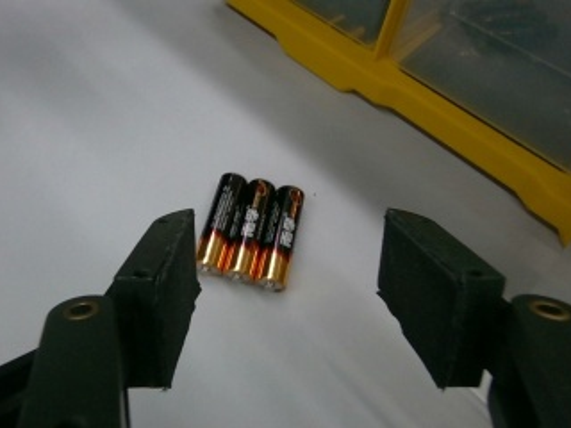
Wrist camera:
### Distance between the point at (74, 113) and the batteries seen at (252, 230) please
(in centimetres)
13.2 cm.

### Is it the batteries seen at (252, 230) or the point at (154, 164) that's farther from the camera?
The point at (154, 164).

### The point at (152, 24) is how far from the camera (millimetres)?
258 mm.

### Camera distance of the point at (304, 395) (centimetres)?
15.0 cm.

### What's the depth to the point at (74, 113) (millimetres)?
213 mm.

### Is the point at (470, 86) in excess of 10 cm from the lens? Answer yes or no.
Yes.

